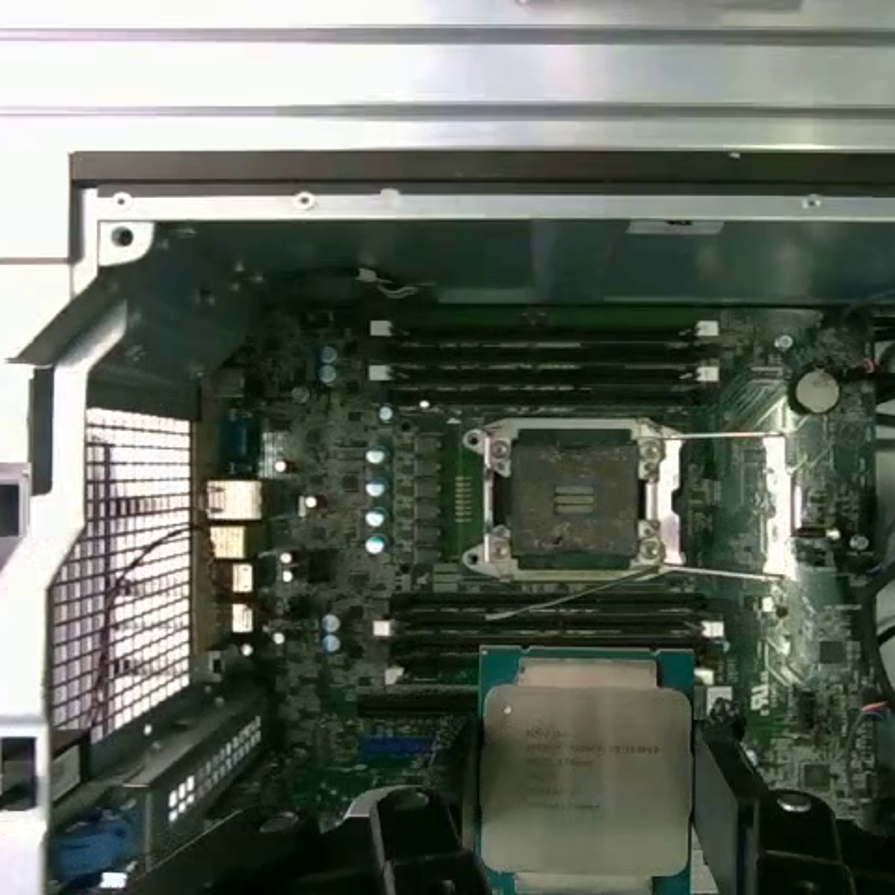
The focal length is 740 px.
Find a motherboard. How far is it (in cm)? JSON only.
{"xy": [530, 476], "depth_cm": 34.6}
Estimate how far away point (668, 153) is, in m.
0.20
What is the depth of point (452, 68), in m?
0.20
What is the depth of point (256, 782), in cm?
32.3
